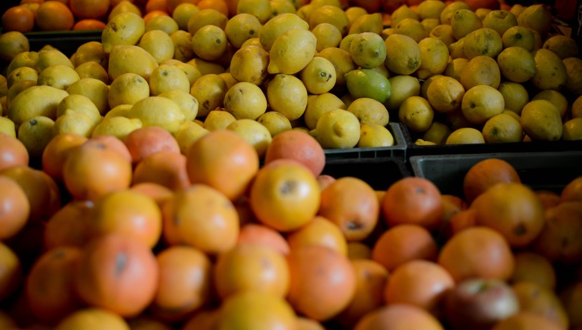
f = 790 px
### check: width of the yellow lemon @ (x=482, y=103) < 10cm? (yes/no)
Yes.

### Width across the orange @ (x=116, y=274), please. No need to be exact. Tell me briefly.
The span of the orange @ (x=116, y=274) from edge to edge is 8cm.

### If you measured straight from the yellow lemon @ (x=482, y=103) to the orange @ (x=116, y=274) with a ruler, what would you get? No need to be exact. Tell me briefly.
The real-world distance between the yellow lemon @ (x=482, y=103) and the orange @ (x=116, y=274) is approximately 70cm.

